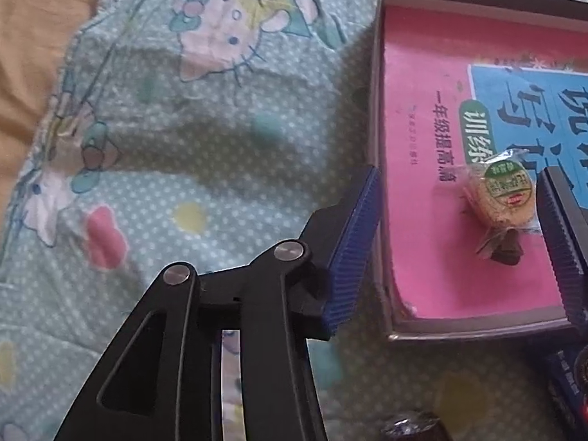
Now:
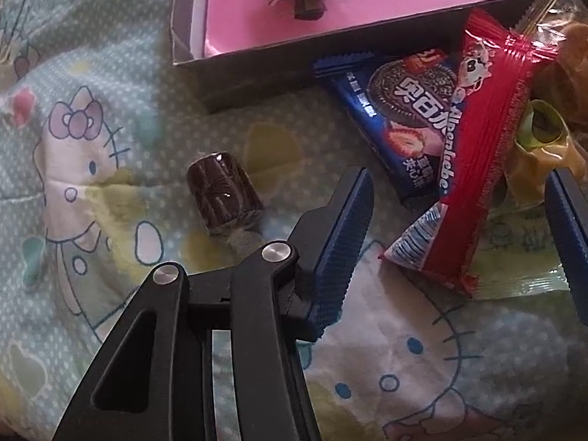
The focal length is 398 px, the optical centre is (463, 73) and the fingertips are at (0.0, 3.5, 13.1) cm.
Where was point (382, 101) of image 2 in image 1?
[583, 380]
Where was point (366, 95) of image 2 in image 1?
[573, 374]
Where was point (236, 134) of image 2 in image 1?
[428, 381]
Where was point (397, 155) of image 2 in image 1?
out of view
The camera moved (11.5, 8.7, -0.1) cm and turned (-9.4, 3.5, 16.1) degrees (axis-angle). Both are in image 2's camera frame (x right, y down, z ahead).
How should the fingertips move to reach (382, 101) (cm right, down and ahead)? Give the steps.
Same point in image 1: (583, 380)
Lens distortion: too large to triangulate
Estimated depth ≈ 16.3 cm
Right of the camera = (x - centre x) × depth / focal length = (382 - 463) × 16.3 / 398 = -3.3 cm
Down from the camera = (y - centre y) × depth / focal length = (101 - 73) × 16.3 / 398 = 1.1 cm
From the fingertips = (right, down, depth) - fingertips = (-3.3, 1.1, 16.3) - (0.0, 3.5, 13.1) = (-3.3, -2.4, 3.2) cm
Between the fingers? no
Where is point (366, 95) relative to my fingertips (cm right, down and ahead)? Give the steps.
Same point in image 1: (573, 374)
Lens distortion: too large to triangulate
Estimated depth ≈ 16.3 cm
Right of the camera = (x - centre x) × depth / focal length = (366 - 463) × 16.3 / 398 = -4.0 cm
Down from the camera = (y - centre y) × depth / focal length = (95 - 73) × 16.3 / 398 = 0.9 cm
From the fingertips = (right, down, depth) - fingertips = (-4.0, 0.9, 16.3) - (0.0, 3.5, 13.1) = (-4.0, -2.6, 3.2) cm
Between the fingers? no
